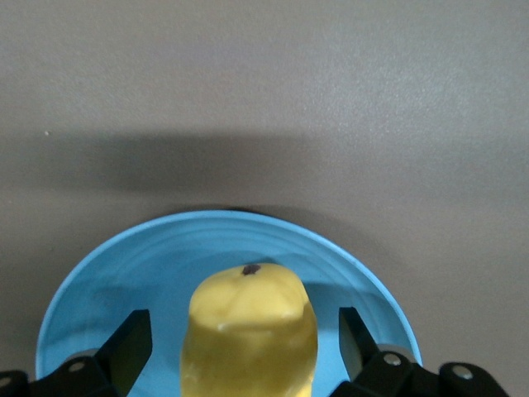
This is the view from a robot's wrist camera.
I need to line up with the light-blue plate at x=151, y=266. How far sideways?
left by 0.048 meters
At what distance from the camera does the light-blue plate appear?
0.164 meters
